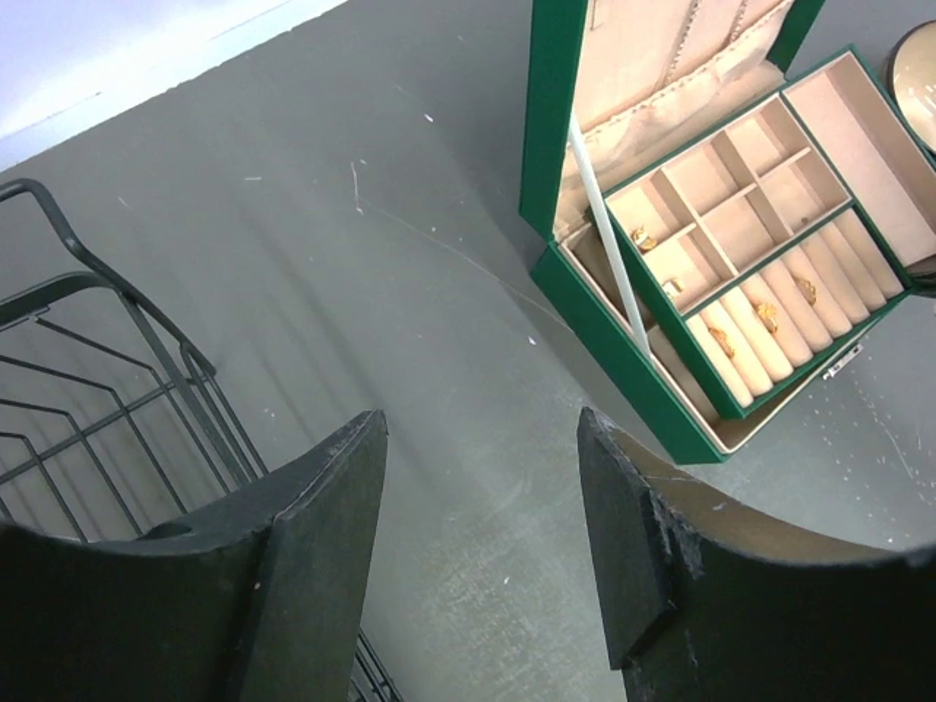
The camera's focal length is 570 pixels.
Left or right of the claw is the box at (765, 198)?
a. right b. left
a
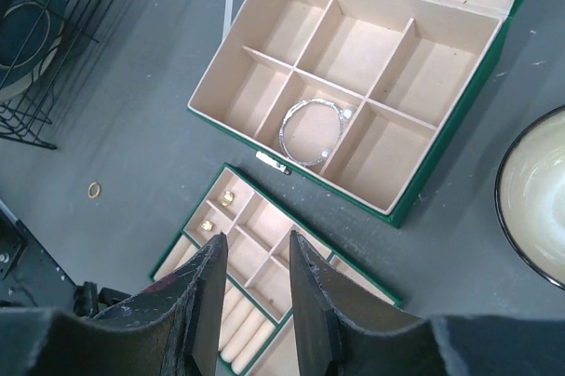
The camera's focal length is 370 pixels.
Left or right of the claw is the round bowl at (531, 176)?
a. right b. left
a
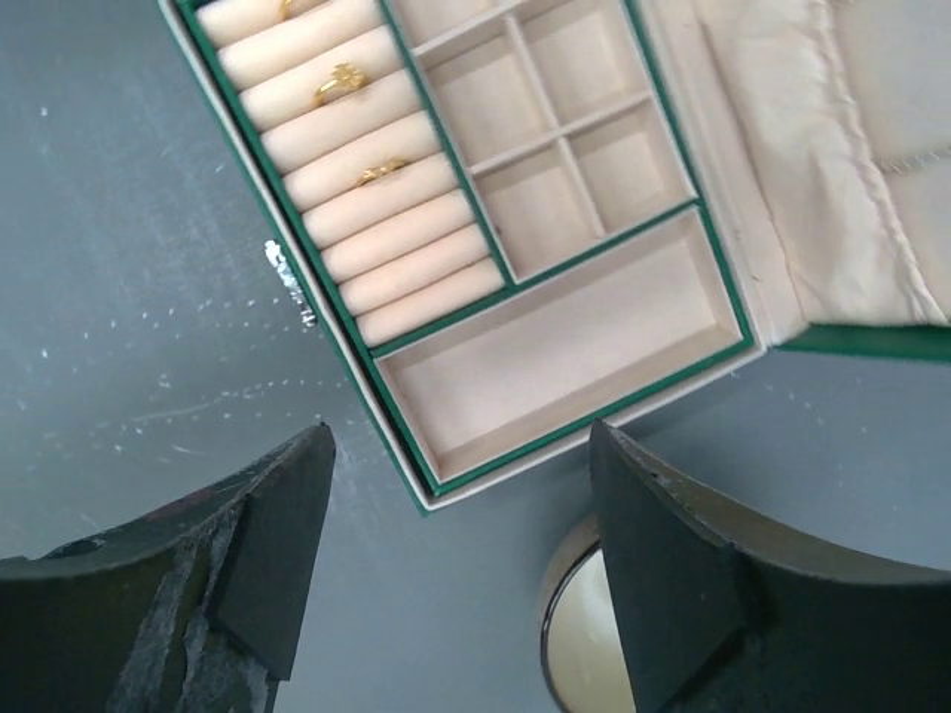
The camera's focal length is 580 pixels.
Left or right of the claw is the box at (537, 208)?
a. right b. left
a
